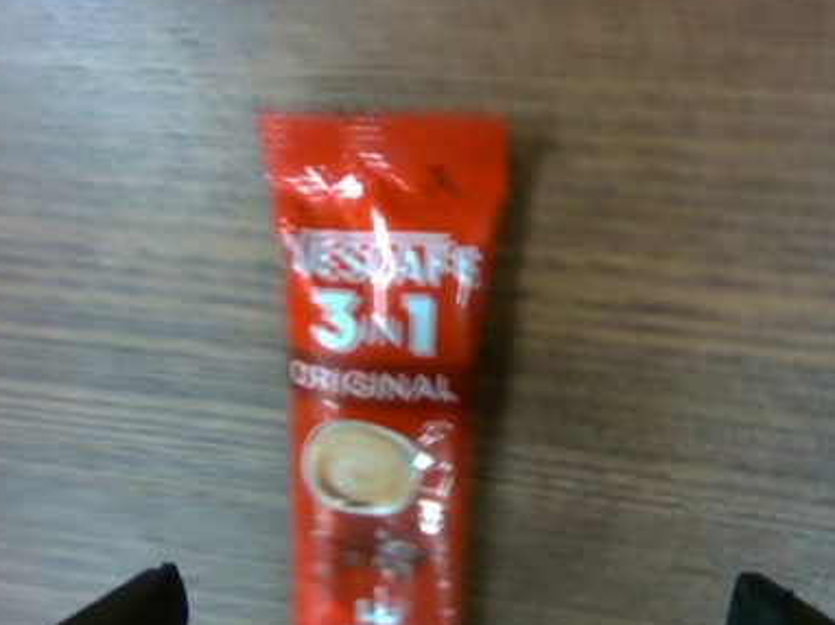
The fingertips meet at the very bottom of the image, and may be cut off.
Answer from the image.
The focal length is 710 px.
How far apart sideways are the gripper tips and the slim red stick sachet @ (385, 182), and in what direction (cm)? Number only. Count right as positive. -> -1.0
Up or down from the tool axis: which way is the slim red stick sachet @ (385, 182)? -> up
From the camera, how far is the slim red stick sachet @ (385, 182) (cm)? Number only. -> 9.8
